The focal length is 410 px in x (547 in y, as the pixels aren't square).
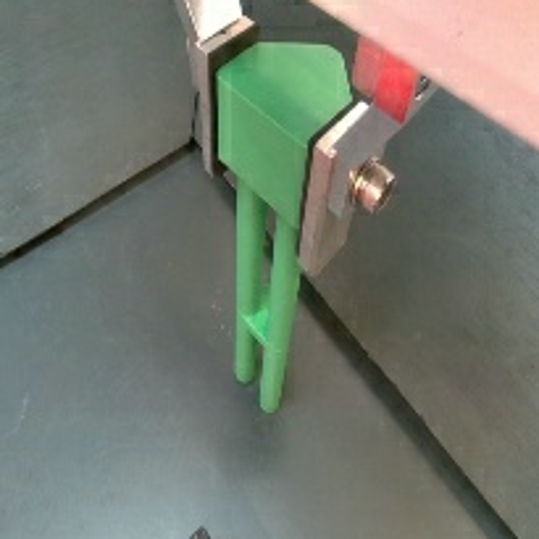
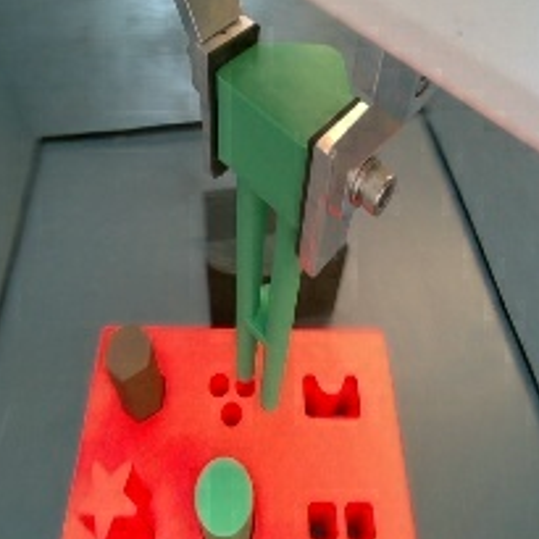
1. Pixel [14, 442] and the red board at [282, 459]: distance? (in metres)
About 0.23 m, straight-line.
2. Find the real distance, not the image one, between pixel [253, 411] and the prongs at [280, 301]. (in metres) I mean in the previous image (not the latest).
Around 0.08 m.
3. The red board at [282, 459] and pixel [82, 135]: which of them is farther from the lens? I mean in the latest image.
That would be pixel [82, 135].
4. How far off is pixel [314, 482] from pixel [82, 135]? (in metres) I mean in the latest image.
Around 0.43 m, point to point.
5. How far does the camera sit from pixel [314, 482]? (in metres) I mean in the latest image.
It's about 0.28 m away.
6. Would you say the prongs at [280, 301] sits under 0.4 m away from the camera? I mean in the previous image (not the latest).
yes
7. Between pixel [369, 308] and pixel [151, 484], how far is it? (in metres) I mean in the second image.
~0.24 m
